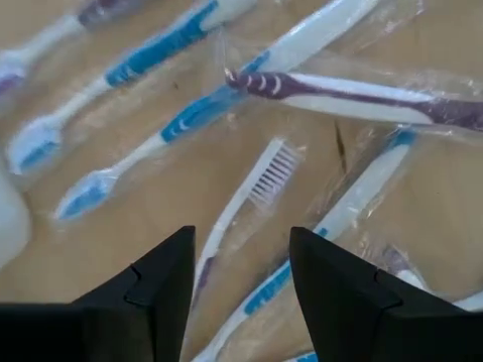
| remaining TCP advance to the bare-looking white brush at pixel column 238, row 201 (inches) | 1.8 |
